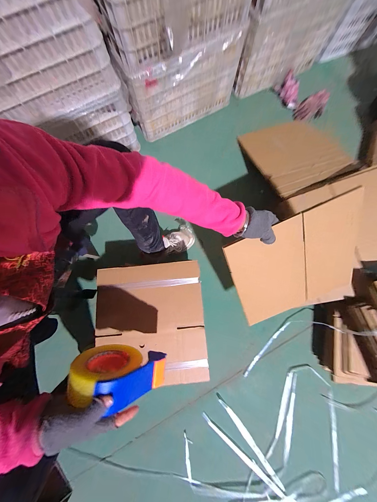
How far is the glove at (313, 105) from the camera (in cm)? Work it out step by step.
Opposite edges: (293, 119), (329, 93)
Physical span ≈ 22.0 cm
Span in pixels = √((329 − 293)² + (119 − 93)²) = 44 px
Focal length ≈ 180 px
Distance = focal length × physical span / span in pixels = 180 × 22.0 / 44 = 90.0 cm
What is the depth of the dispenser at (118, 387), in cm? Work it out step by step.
Opposite edges: (67, 380), (164, 380)
Physical span ≈ 18.7 cm
Span in pixels = 164 − 67 = 97 px
Distance = focal length × physical span / span in pixels = 180 × 18.7 / 97 = 34.7 cm
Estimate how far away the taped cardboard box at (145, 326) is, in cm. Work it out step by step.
Opposite edges: (166, 263), (166, 386)
Physical span ≈ 36.4 cm
Span in pixels = 386 − 263 = 123 px
Distance = focal length × physical span / span in pixels = 180 × 36.4 / 123 = 53.3 cm
